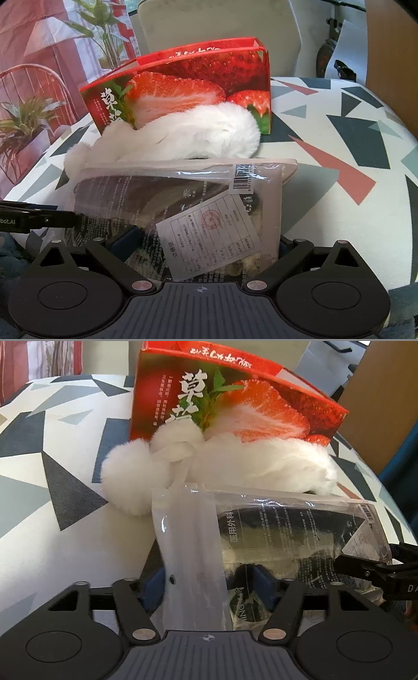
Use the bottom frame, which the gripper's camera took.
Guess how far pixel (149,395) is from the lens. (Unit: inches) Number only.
8.2
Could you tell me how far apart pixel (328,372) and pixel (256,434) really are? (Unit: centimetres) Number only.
139.5
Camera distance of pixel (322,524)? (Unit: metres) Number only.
0.182
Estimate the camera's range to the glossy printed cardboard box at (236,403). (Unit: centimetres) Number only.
23.8
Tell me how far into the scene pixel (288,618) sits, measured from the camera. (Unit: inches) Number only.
2.6
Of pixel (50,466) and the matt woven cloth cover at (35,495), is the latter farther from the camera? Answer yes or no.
No.
